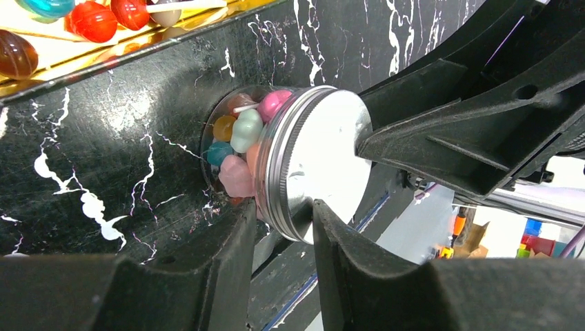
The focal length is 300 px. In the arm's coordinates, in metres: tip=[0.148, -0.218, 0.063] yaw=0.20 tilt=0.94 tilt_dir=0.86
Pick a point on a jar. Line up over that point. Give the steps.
Jar: pixel (283, 132)
Spot straight below the gripper: (282, 203)
Error right in the picture ≈ -0.002 m
Error up in the picture ≈ 0.037 m
Picture right, in the arm's axes = (cos(yaw), sin(yaw)) = (cos(0.20), sin(0.20)) = (0.980, 0.199)
Picture up, in the arm's axes = (-sin(yaw), cos(yaw)) = (-0.199, 0.980)
Move = error right × picture right + error up × picture up = -0.002 × (0.980, 0.199) + 0.037 × (-0.199, 0.980) = (-0.009, 0.036) m
New position = tip + move = (0.148, -0.218) + (-0.009, 0.036) = (0.139, -0.182) m
Length of the move = √((-0.009)² + 0.036²) = 0.037 m
Already lined up (within 0.02 m)? 0.037 ≥ 0.02, so no
